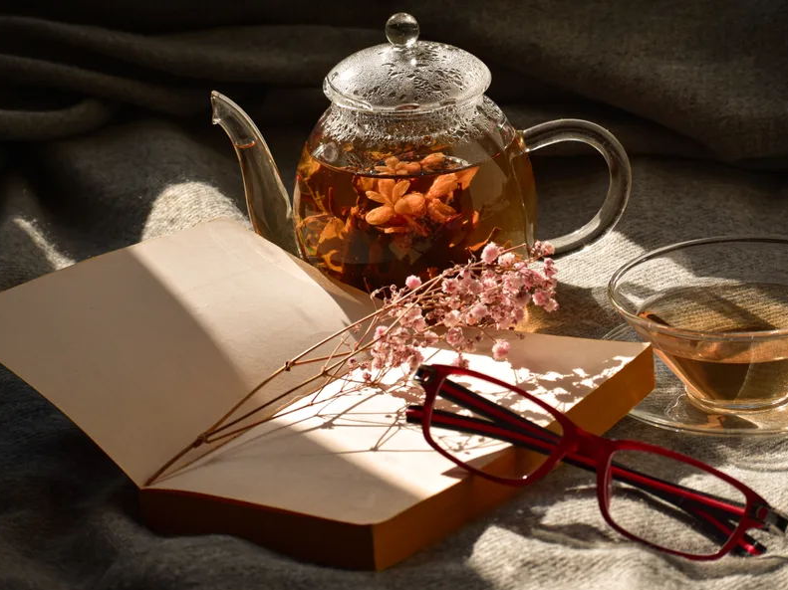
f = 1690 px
| the red eyeglasses longest dimension | 13.2 centimetres |
